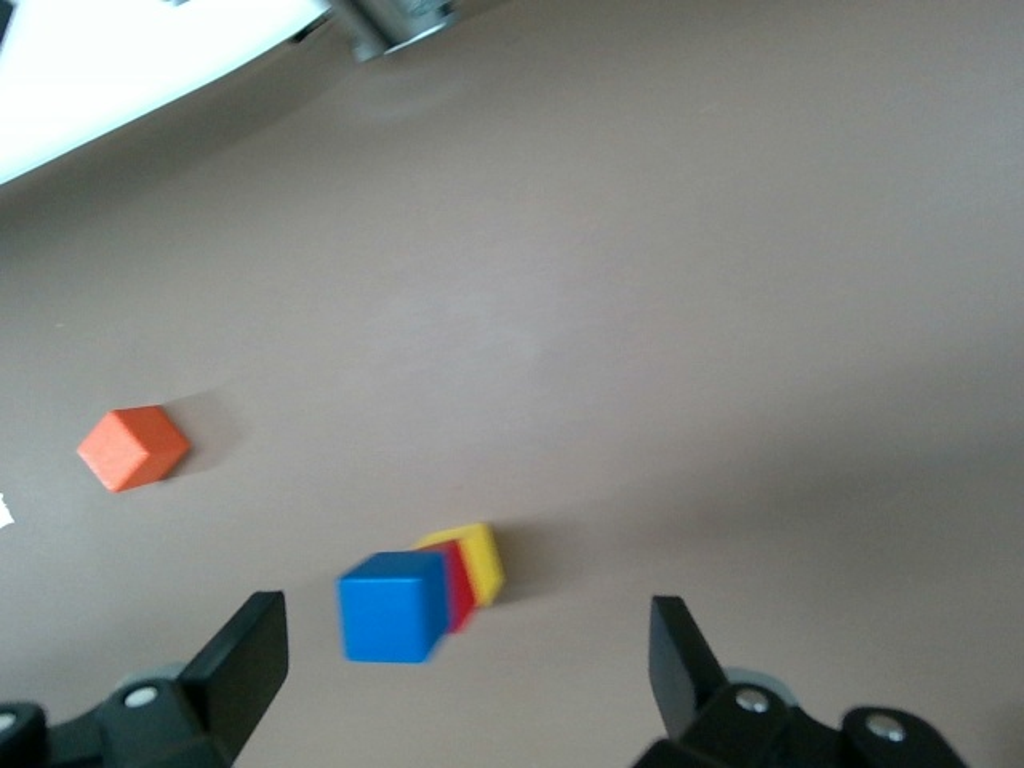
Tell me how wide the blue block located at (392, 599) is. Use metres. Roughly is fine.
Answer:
That'd be about 0.06 m.
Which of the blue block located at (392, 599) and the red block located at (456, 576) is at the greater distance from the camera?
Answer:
My answer is the red block.
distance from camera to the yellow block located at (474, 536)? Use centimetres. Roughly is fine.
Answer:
I'd estimate 45 cm.
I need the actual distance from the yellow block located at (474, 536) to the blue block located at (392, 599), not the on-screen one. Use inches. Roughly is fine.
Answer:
Looks like 4 in.
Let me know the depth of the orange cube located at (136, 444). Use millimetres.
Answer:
About 490 mm from the camera.
